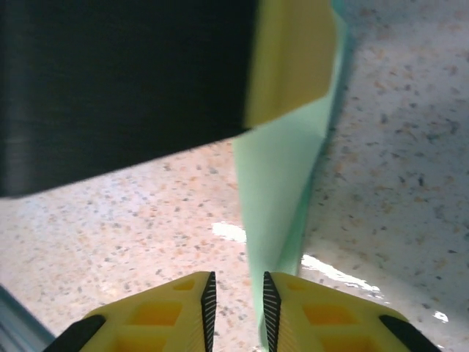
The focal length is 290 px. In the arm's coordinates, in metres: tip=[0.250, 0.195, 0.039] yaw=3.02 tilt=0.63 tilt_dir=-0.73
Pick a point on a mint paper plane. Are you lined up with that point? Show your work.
Mint paper plane: at (275, 155)
Going straight down, the gripper lands at: (280, 252)
Gap right in the picture ≈ -0.001 m
Gap up in the picture ≈ 0.040 m
Picture right, in the arm's axes = (cos(yaw), sin(yaw)) = (cos(3.02), sin(3.02)) = (-0.993, 0.121)
Picture up, in the arm's axes = (-sin(yaw), cos(yaw)) = (-0.121, -0.993)
Move = gap right · picture right + gap up · picture up = -0.001 · (-0.993, 0.121) + 0.040 · (-0.121, -0.993) = (-0.004, -0.040) m
New position = tip + move = (0.250, 0.195) + (-0.004, -0.040) = (0.246, 0.155) m
Length of the move = √((-0.004)² + (-0.040)²) = 0.040 m
Lined up (within 0.02 m)? 0.040 ≥ 0.02, so no
